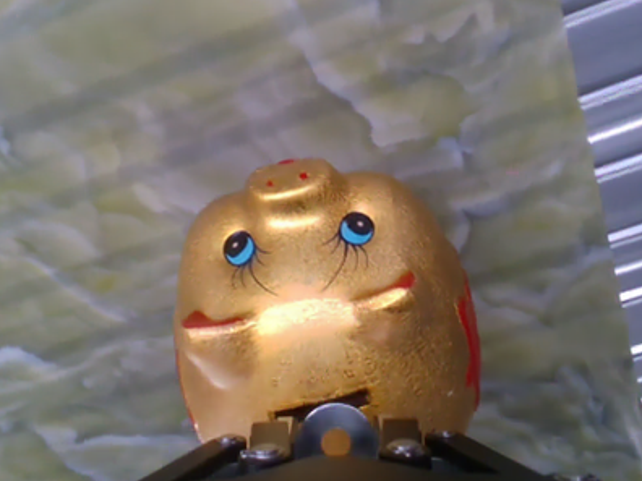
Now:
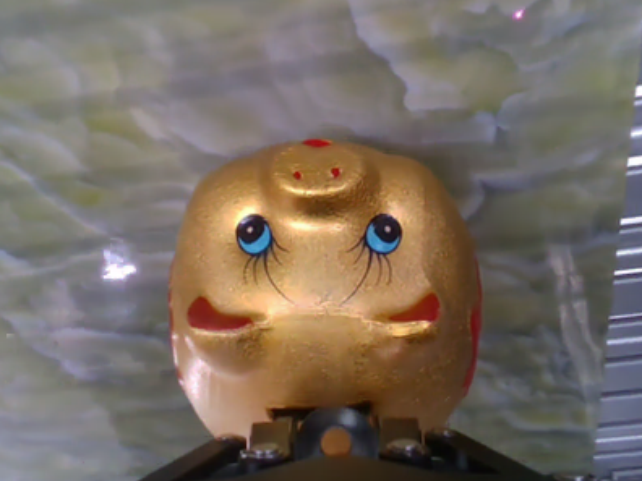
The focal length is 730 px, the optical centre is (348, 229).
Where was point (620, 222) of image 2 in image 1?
[609, 235]
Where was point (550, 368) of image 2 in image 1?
[588, 420]
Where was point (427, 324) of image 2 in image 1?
[404, 291]
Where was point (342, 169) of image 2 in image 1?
[309, 173]
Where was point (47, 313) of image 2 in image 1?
[77, 421]
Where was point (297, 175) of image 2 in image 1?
[269, 183]
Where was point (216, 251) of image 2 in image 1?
[207, 270]
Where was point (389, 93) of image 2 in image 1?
[357, 132]
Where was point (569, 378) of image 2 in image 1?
[612, 429]
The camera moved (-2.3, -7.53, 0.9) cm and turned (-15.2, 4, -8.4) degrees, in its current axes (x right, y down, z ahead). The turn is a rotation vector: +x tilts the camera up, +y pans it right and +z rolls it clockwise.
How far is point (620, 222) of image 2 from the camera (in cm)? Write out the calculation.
Same point in image 1: (609, 235)
Lens distortion: small
Corrected for the turn = (609, 235) rotated by (15.2, -4, 8.4) degrees = (569, 75)
Parallax in y = 75 - 222 = -147 px
Pixels from centre = 75 - 229 = -154 px
Depth = (focal length × move down - pixels from centre × move ahead) / parallax = (730 × (-7.53) - (-154) × 0.9) / (-147) = (-5496.9 - (-138.6)) / (-147) = -5358.3 / (-147) = 36.5 cm
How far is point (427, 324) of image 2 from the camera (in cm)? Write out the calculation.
Same point in image 1: (404, 291)
Lens distortion: small
Corrected for the turn = (404, 291) rotated by (15.2, -4, 8.4) degrees = (358, 100)
Parallax in y = 100 - 324 = -224 px
Pixels from centre = 100 - 229 = -129 px
Depth = (focal length × move down - pixels from centre × move ahead) / parallax = (730 × (-7.53) - (-129) × 0.9) / (-224) = (-5496.9 - (-116.1)) / (-224) = -5380.8 / (-224) = 24.0 cm
